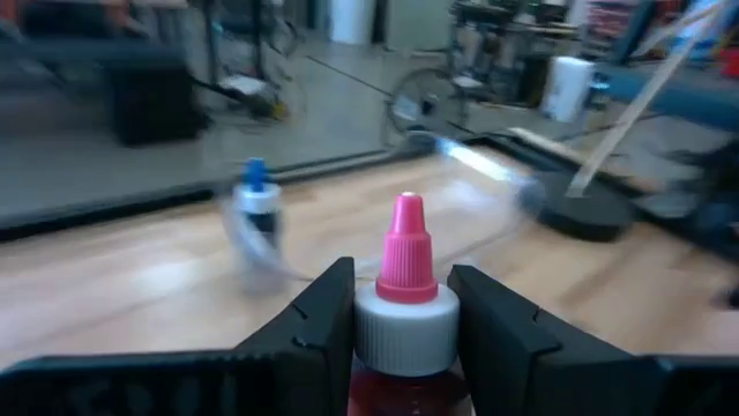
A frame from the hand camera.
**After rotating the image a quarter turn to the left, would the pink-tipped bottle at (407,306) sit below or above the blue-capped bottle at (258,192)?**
Above.

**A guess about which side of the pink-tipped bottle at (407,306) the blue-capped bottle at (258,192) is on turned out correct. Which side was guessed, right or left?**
Left.

